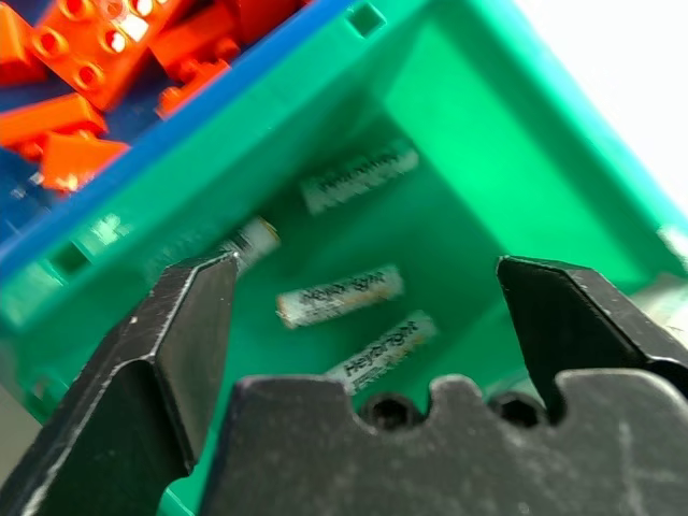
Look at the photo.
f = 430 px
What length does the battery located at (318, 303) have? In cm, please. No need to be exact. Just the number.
5
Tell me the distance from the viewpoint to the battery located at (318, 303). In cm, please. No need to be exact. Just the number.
17
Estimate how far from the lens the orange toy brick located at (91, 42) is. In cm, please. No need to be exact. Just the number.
14
